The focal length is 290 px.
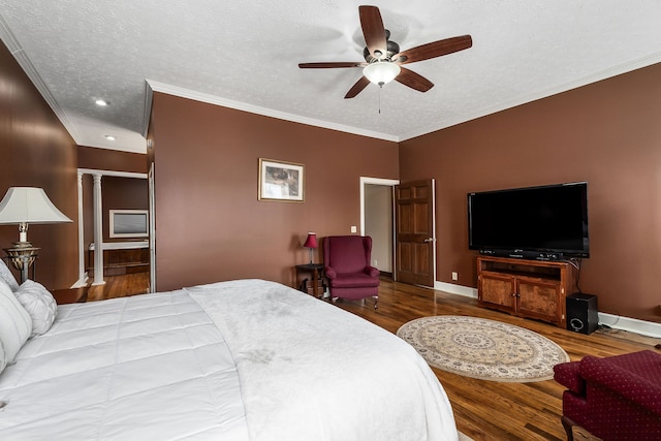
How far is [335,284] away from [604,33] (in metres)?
3.69

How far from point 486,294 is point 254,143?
12.5 ft

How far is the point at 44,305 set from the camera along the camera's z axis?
1.50 meters

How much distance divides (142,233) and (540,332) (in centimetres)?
822

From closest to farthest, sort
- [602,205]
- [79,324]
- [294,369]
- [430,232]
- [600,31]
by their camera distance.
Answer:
[294,369]
[79,324]
[600,31]
[602,205]
[430,232]

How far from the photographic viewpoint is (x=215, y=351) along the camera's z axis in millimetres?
1195

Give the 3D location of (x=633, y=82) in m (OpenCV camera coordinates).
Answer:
(3.20, -1.46, 3.07)

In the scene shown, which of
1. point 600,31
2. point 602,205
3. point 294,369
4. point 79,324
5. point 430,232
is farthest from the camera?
point 430,232

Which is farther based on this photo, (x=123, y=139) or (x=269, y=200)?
(x=123, y=139)

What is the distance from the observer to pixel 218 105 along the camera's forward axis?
3.80m

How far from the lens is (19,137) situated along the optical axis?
9.09 feet

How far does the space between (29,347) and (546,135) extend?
503cm

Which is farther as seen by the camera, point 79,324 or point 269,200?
point 269,200

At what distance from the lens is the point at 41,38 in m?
2.50

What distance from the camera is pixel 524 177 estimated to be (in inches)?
156

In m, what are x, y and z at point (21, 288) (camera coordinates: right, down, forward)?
(-1.73, 0.38, 1.62)

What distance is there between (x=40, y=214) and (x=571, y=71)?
5243 mm

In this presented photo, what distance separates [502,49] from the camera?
2.76m

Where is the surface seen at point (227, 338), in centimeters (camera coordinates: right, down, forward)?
(-47, 54, 133)

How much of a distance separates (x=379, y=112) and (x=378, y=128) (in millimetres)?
793

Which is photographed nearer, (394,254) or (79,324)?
(79,324)

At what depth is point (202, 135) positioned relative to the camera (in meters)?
3.68

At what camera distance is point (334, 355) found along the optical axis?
1142mm
